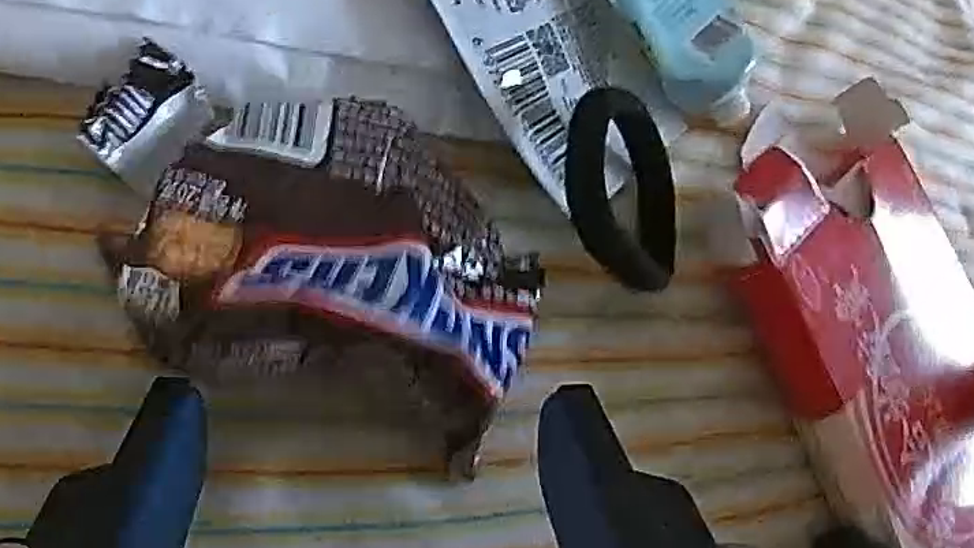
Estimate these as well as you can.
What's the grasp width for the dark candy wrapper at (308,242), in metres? about 0.062 m
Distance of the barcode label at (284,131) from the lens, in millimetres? about 130 mm
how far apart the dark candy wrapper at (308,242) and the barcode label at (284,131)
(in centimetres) about 2.0 cm
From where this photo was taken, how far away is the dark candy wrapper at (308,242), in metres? about 0.120 m
